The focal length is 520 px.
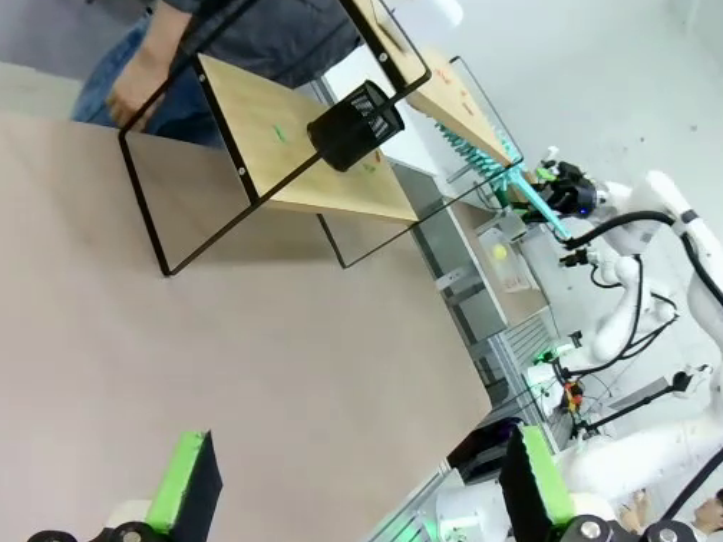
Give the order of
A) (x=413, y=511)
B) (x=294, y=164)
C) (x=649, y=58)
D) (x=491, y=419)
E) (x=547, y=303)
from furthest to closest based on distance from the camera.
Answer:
(x=649, y=58), (x=547, y=303), (x=491, y=419), (x=413, y=511), (x=294, y=164)

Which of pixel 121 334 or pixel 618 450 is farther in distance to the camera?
pixel 618 450

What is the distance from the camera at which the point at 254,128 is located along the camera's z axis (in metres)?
0.550

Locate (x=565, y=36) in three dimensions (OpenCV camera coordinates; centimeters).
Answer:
(141.1, -160.3, 312.9)

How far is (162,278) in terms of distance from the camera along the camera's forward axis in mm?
558

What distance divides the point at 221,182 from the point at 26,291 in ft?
1.231

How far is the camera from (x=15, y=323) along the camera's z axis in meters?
0.381

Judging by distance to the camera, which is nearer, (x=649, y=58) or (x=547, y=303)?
(x=547, y=303)

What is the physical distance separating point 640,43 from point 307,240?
3.489 m

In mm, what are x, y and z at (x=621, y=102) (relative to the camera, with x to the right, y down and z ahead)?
(1841, -1190, 3224)

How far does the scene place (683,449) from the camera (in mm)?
795

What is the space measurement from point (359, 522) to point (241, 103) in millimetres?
534

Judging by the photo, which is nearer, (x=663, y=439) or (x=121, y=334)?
(x=121, y=334)

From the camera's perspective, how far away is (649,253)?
10.365ft

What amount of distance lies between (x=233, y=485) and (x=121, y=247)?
0.928ft

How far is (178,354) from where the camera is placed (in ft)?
1.717

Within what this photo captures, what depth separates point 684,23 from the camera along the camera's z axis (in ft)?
9.637

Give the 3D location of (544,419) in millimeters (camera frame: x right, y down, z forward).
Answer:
(739, 587, 1942)

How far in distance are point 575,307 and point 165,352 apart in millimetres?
3309

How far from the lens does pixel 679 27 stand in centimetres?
296.5

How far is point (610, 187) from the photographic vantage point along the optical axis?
1.018 metres

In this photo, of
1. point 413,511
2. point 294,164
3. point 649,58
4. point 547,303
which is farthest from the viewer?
point 649,58

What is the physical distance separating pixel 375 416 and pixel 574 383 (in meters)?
1.704
